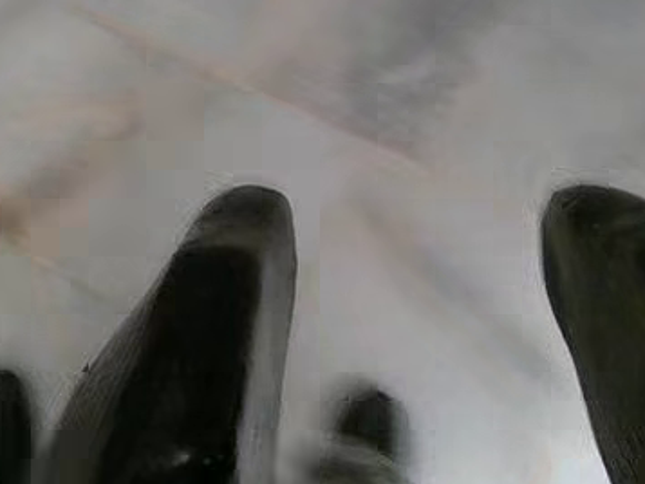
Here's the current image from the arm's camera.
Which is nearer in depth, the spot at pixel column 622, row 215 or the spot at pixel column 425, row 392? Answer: The spot at pixel column 622, row 215
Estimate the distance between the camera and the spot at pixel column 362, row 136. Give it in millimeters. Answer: 690 mm
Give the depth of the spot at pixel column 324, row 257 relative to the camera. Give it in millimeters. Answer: 674 mm
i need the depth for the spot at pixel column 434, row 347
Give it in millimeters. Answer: 647 mm
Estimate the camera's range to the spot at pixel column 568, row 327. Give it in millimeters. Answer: 96 mm
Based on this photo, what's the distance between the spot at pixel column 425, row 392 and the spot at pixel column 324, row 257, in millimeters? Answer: 147 mm
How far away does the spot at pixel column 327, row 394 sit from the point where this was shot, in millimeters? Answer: 653 mm
